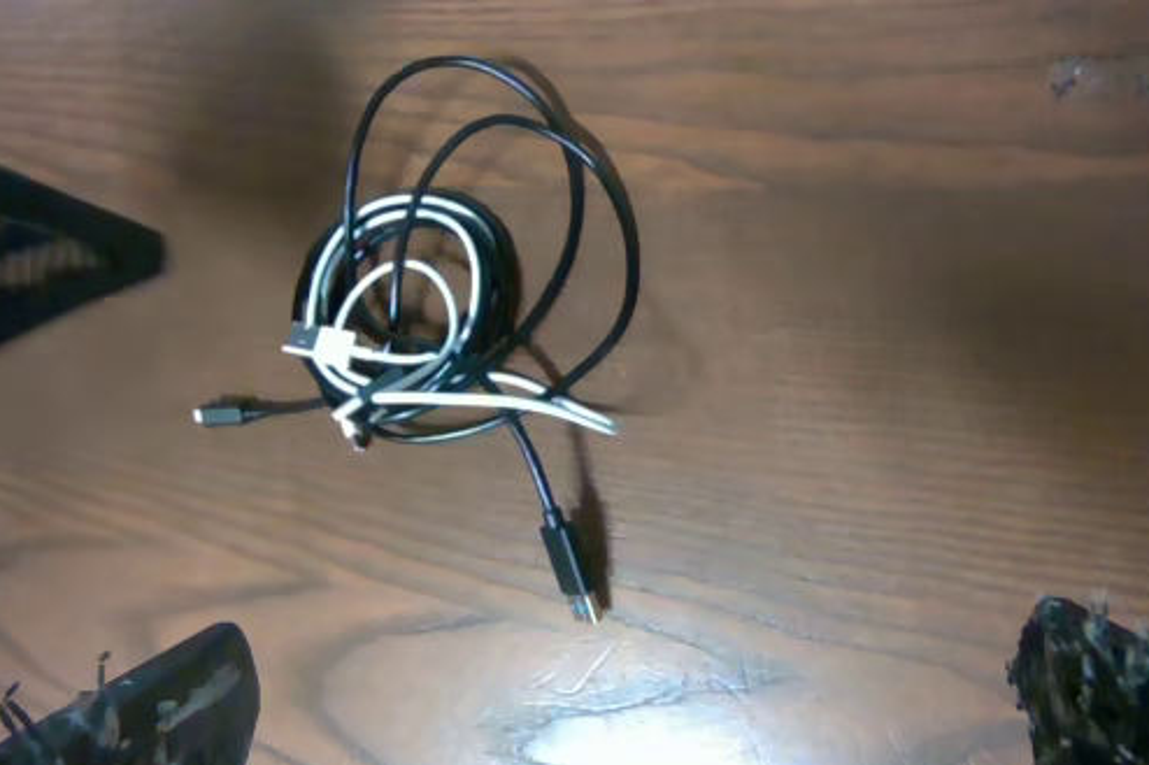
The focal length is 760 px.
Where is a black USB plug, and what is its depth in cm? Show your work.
Location: (561, 538)
Edges: (550, 509), (588, 621)
Apparent size = √((588 - 550)² + (621 - 509)²) = 118 px
True size ≈ 4.4 cm
Distance from the camera = focal length × true size / apparent size = 760 × 4.4 / 118 = 28.3 cm
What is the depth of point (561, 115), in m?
0.32
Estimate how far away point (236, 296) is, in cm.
35.8
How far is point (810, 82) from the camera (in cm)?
29.3
